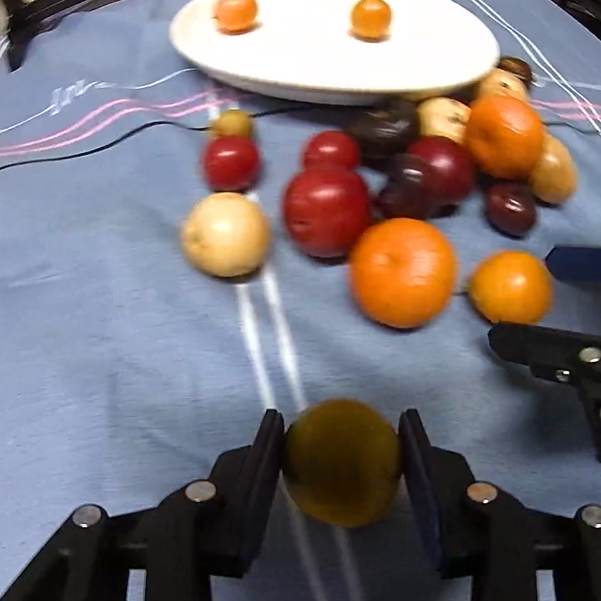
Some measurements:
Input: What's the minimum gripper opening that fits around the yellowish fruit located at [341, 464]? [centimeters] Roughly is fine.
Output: 3
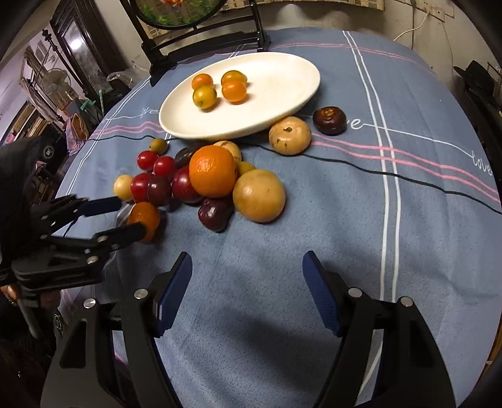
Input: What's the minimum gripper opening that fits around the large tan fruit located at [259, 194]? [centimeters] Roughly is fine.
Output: 4
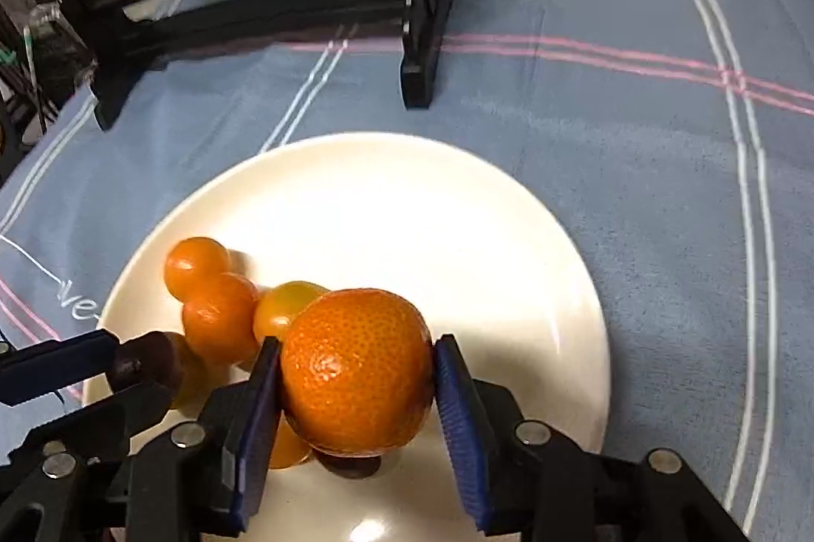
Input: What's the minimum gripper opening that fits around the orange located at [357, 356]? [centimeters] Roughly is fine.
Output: 4
